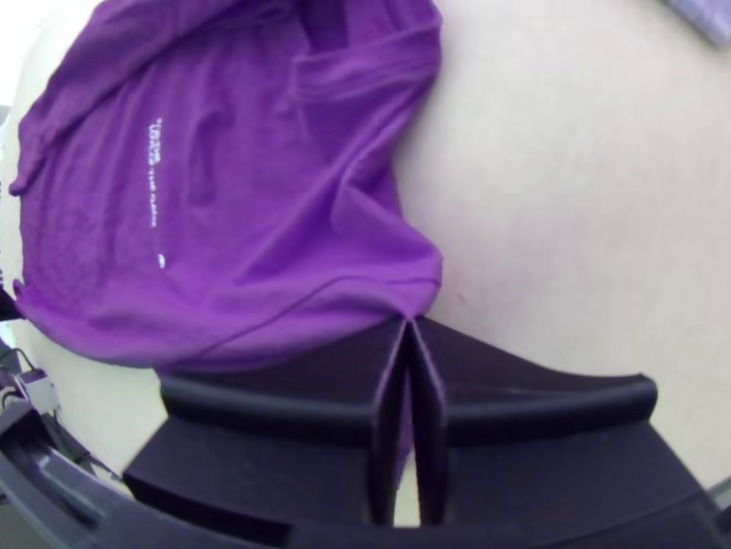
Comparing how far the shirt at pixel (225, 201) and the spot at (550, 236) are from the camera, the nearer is the spot at (550, 236).
